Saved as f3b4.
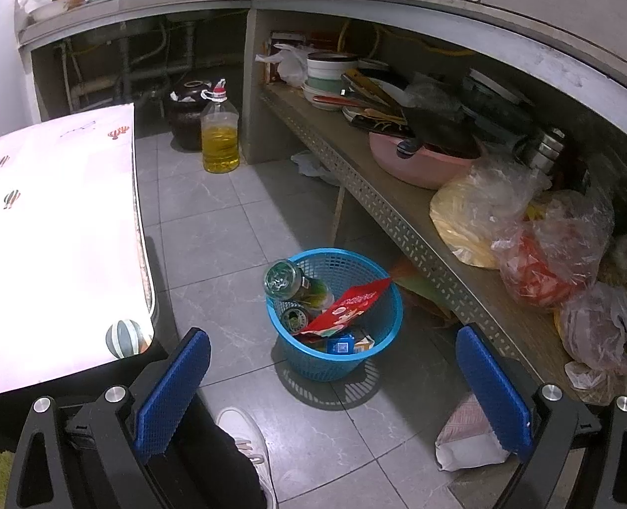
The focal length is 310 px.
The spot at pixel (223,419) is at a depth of 21.5 in.
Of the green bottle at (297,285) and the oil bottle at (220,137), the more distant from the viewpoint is the oil bottle.
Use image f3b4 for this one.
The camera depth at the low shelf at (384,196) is 21.1 in.
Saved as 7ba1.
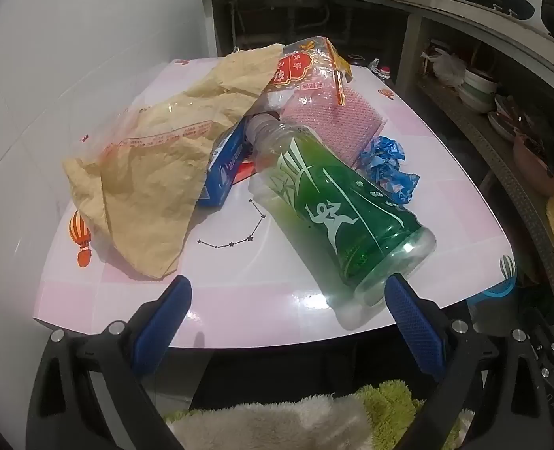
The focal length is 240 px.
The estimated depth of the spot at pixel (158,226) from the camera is 8.0 in.
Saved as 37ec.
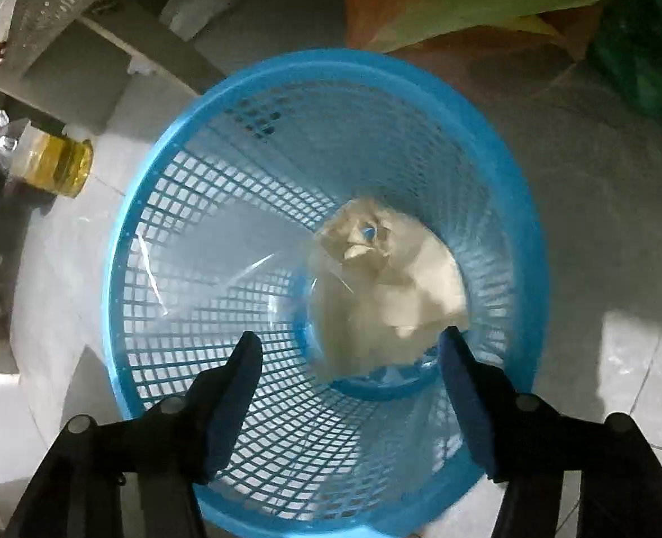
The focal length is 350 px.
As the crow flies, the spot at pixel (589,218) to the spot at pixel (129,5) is 17.8 in.
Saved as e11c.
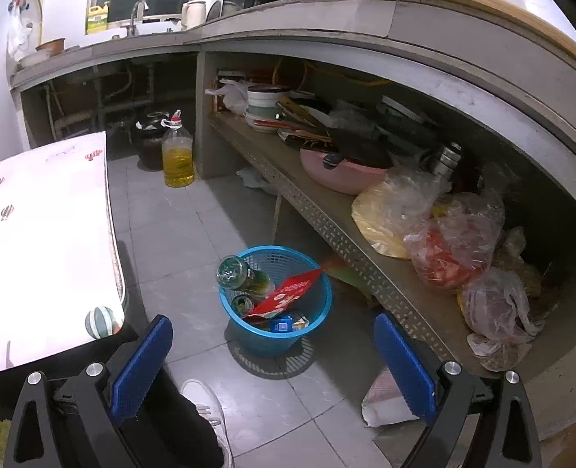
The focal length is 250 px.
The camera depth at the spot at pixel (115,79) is 38.7 in.
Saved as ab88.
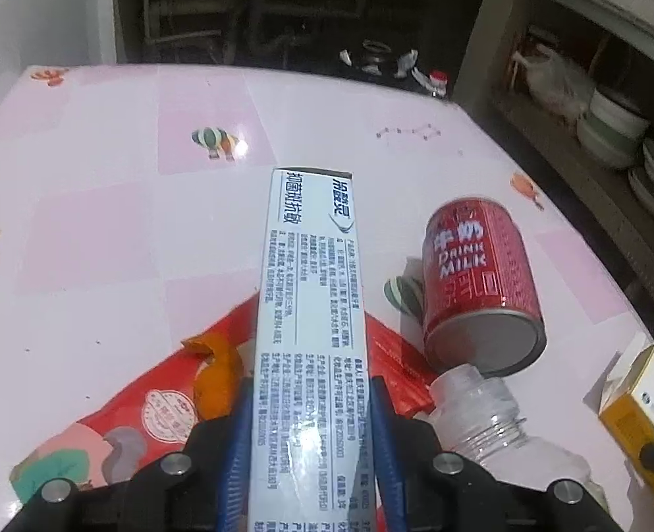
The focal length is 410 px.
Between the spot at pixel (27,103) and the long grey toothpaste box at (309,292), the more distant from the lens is the spot at pixel (27,103).
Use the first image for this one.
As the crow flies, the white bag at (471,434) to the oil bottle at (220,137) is 48.4 in.
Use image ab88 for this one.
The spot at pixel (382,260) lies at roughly 10.4 in from the camera.
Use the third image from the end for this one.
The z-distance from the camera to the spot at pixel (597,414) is 8.5 in.
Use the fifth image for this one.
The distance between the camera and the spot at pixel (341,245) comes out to 5.6 in.
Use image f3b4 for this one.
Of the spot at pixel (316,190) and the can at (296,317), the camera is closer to the can at (296,317).
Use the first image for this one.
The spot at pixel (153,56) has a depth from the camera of 43.8 in.
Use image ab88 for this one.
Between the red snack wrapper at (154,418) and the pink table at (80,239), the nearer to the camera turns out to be the red snack wrapper.
